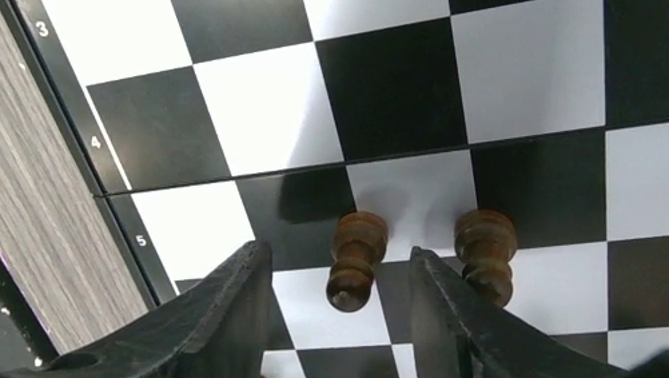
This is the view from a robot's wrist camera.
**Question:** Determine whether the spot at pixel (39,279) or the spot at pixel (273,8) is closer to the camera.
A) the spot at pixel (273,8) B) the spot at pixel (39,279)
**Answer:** A

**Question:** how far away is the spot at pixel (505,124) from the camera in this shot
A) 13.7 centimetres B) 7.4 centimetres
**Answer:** A

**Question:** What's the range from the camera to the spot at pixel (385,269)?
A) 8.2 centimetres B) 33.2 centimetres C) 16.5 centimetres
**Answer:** C

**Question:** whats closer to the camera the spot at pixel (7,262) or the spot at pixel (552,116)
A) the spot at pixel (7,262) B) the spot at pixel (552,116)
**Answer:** B

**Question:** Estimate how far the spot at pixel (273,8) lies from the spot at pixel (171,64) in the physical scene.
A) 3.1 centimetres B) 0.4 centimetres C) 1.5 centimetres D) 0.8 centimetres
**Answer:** A

